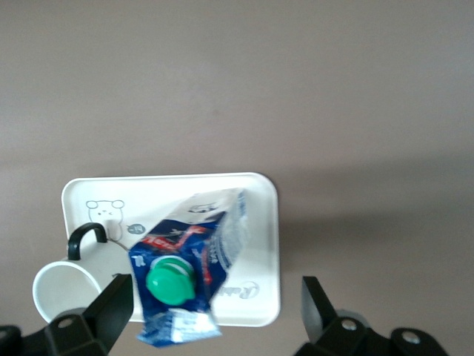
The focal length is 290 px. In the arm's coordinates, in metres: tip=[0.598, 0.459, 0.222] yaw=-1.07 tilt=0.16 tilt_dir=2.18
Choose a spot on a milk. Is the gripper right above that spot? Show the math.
Milk: pixel (188, 259)
Spot straight below the gripper: (255, 201)
Gap right in the image ≈ -0.021 m
Gap up in the image ≈ 0.009 m, ignoring height (the point only appears below the landing spot because of the viewpoint)
Image right, in the arm's axes = (cos(yaw), sin(yaw)) = (cos(-1.07), sin(-1.07)) = (0.480, -0.877)
Image up, in the arm's axes = (-sin(yaw), cos(yaw)) = (0.877, 0.480)
Move = gap right × image right + gap up × image up = -0.021 × (0.480, -0.877) + 0.009 × (0.877, 0.480) = (-0.002, 0.023) m
New position = tip + move = (0.598, 0.459) + (-0.002, 0.023) = (0.596, 0.482) m
Length of the move = √((-0.002)² + 0.023²) = 0.023 m
Lined up (within 0.02 m)? 0.023 ≥ 0.02, so no
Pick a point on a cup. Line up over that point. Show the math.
Cup: pixel (65, 290)
Spot straight below the gripper: (255, 201)
Gap right in the image ≈ -0.263 m
Gap up in the image ≈ -0.125 m
Image right, in the arm's axes = (cos(yaw), sin(yaw)) = (cos(-1.07), sin(-1.07)) = (0.480, -0.877)
Image up, in the arm's axes = (-sin(yaw), cos(yaw)) = (0.877, 0.480)
Move = gap right × image right + gap up × image up = -0.263 × (0.480, -0.877) + (-0.125) × (0.877, 0.480) = (-0.236, 0.171) m
New position = tip + move = (0.598, 0.459) + (-0.236, 0.171) = (0.362, 0.630) m
Length of the move = √((-0.236)² + 0.171²) = 0.291 m
Lined up before moving (within 0.02 m)? 0.291 ≥ 0.02, so no
